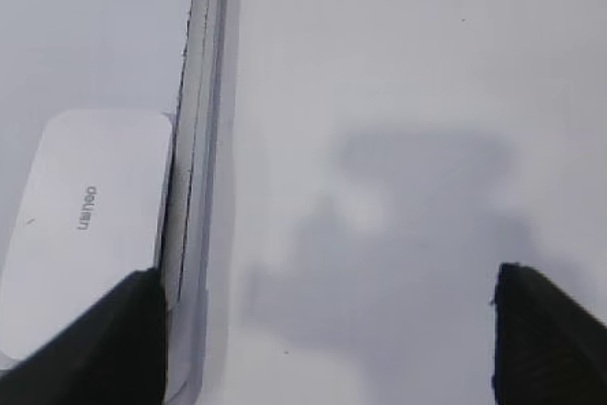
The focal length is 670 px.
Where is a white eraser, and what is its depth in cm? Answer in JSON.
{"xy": [88, 229], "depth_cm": 29.4}
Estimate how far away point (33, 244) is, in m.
0.289
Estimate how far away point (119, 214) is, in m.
0.301
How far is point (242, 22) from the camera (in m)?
0.442
